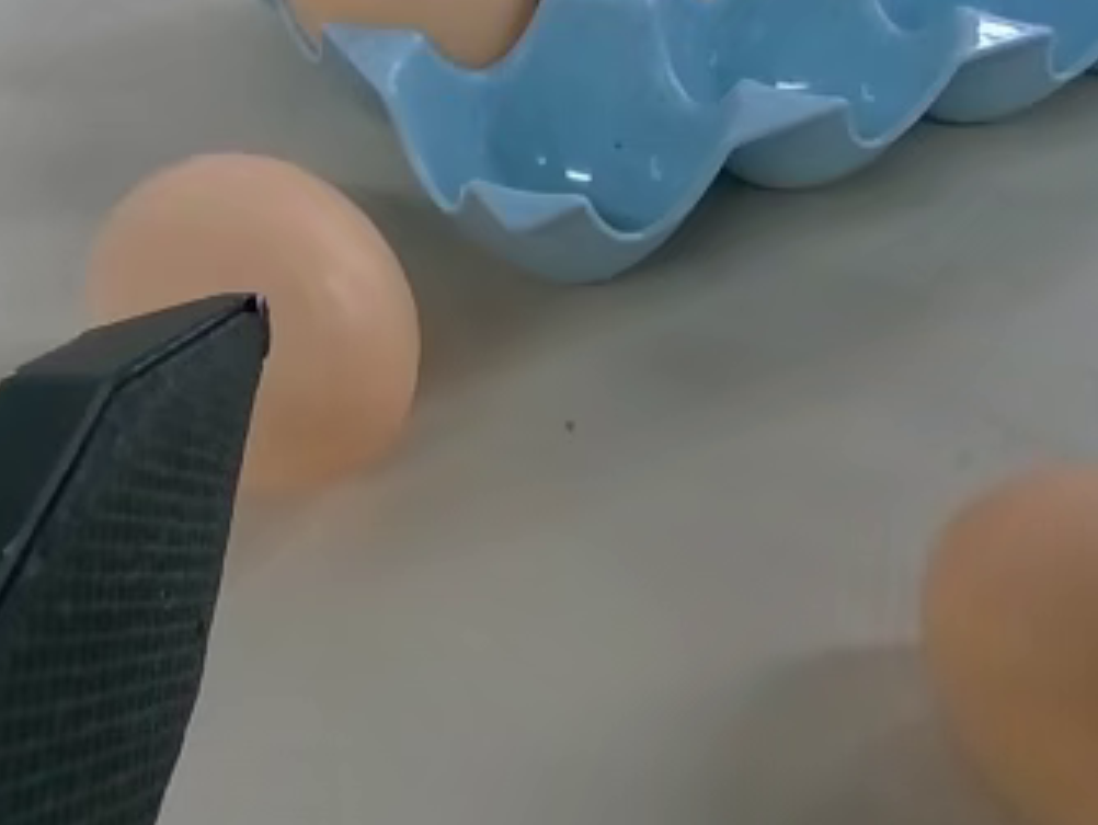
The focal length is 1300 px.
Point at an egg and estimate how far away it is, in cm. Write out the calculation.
Location: (228, 225)
Opposite edges: (155, 179), (387, 452)
Apparent size = sqrt((387 - 155)^2 + (452 - 179)^2) = 358 px
Real size: about 4.5 cm
Distance = focal length * real size / apparent size = 1300 * 4.5 / 358 = 16.3 cm
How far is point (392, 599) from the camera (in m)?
0.158
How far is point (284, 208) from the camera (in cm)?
16.4
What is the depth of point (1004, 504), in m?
0.135
